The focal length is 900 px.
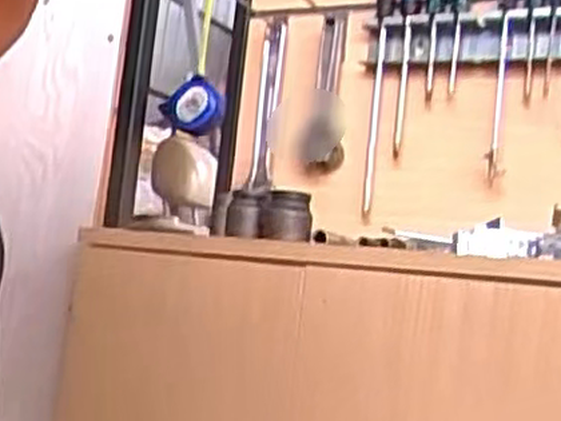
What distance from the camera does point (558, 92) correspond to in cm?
99.4

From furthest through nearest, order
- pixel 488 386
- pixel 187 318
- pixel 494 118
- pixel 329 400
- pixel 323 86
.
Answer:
pixel 323 86, pixel 494 118, pixel 187 318, pixel 329 400, pixel 488 386

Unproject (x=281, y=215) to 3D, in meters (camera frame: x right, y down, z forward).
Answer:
(0.001, 0.006, 0.956)

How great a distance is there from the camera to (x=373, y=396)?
79.4 centimetres

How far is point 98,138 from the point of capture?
1151mm

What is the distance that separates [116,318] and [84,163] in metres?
0.281

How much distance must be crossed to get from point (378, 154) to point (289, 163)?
12.2 cm

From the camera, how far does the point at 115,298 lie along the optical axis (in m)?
0.938

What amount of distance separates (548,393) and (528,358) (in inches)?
1.26

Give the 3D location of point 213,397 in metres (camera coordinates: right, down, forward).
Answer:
(-0.066, 0.183, 0.878)

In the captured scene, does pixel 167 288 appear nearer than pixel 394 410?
No

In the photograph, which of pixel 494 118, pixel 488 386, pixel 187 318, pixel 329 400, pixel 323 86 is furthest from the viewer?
pixel 323 86

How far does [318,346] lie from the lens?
0.831 m

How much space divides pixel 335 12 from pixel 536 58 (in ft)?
0.888

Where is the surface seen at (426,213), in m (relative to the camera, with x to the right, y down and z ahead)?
(0.172, 0.003, 1.053)

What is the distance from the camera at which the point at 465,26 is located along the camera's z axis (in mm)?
1069

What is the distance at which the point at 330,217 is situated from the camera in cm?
113.1

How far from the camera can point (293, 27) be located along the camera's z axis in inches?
46.82

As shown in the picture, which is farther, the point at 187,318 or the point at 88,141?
the point at 88,141

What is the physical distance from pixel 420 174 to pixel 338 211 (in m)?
0.116

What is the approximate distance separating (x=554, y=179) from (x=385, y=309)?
29.4cm

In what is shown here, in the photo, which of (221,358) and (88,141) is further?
(88,141)

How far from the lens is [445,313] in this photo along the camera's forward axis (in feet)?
2.542
